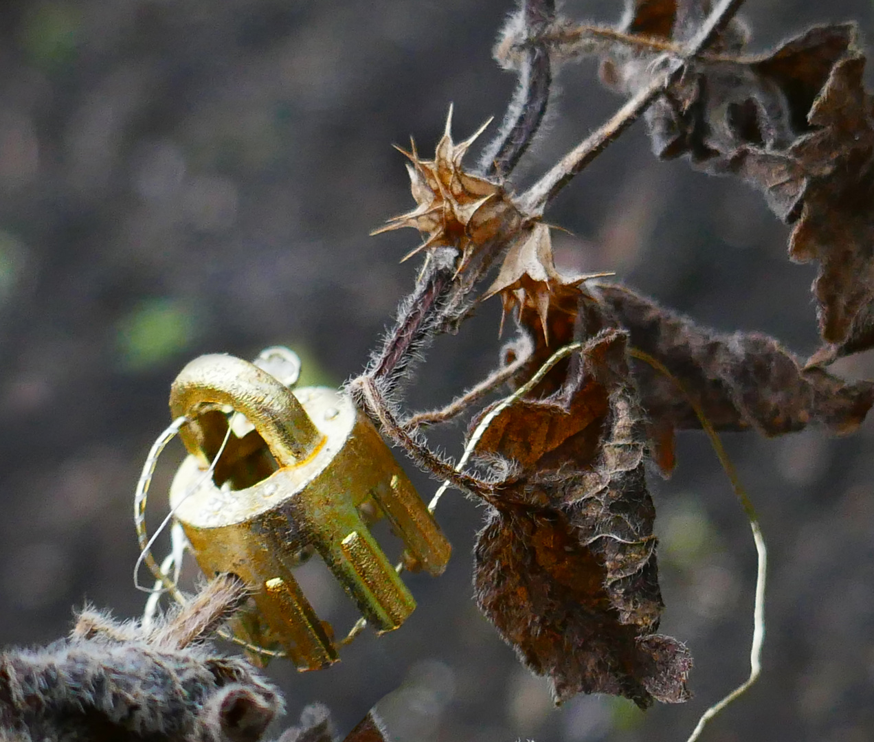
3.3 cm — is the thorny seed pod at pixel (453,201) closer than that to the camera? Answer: no
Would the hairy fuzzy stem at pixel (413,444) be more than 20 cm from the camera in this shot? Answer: no
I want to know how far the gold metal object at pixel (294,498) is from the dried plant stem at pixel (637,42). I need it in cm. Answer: 3.6
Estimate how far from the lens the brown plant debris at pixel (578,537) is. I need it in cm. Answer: 6.9
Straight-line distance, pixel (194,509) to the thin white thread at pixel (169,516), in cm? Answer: 0.2
